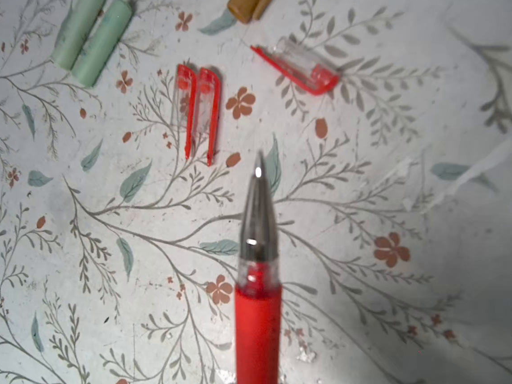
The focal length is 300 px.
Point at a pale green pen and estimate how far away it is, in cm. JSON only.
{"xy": [93, 57], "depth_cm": 20.3}
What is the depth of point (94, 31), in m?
0.217
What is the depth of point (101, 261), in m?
0.199
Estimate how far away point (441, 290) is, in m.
0.121
